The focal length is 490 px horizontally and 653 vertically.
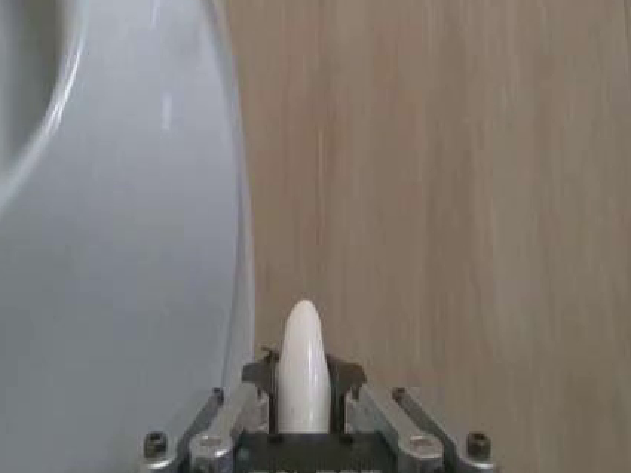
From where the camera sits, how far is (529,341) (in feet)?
1.323

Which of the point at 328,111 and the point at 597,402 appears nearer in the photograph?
the point at 597,402

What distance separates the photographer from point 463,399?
1.387 feet

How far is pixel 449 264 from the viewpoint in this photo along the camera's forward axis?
0.443 metres

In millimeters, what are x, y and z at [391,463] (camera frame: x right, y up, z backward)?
(19, -45, -129)

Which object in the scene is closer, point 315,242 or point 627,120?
point 627,120

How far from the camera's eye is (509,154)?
42.9 centimetres

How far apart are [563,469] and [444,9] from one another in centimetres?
32.1

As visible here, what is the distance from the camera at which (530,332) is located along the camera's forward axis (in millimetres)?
404

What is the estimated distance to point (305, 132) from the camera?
542mm

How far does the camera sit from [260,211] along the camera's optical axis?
1.843ft

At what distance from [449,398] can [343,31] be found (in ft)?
1.007

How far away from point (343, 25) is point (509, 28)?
175 millimetres

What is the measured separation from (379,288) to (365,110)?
14.1cm

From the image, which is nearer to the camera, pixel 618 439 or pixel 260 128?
pixel 618 439

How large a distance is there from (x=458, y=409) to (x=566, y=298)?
0.111m

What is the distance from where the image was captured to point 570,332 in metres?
0.389

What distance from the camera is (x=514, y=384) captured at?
1.329 ft

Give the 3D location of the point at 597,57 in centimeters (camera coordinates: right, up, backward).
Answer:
(22.8, 11.0, -40.5)

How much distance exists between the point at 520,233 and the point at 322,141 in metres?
0.213

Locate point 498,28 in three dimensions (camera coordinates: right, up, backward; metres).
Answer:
(0.165, 0.142, -0.449)
